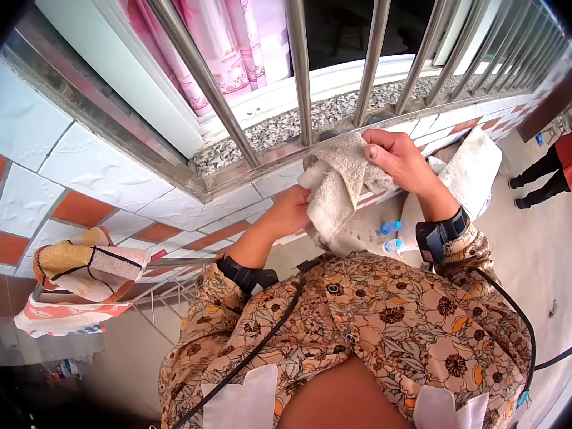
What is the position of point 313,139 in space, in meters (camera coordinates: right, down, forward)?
(0.051, -0.140, 0.391)

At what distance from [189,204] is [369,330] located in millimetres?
355

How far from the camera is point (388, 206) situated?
4.315ft

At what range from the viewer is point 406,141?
221 mm

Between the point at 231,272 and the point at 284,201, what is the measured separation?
13.1cm

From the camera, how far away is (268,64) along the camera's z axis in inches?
14.26

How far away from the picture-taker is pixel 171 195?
1.062 feet

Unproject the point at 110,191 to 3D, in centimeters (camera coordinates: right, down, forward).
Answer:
(-26.0, -3.6, 24.6)

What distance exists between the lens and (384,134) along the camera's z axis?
23.6cm

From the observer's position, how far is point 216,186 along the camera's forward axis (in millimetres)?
399

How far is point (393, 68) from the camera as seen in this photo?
0.41 metres

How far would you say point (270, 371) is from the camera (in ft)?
0.47

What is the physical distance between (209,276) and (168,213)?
0.15 metres

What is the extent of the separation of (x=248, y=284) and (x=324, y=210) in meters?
0.16

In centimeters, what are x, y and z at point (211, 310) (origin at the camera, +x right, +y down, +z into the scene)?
(-11.3, 14.5, 29.6)

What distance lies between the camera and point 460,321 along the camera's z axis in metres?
0.14
